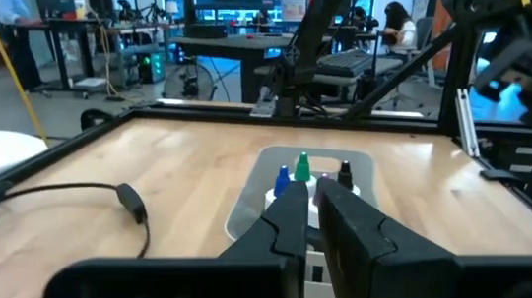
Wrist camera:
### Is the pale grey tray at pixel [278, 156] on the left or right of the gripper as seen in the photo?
Pretty sure it's left.

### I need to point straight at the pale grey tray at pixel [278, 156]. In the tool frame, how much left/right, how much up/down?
Shift 1.2 centimeters left and 11.3 centimeters down.

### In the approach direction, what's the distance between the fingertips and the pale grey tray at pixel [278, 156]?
Around 27.1 centimeters to go.

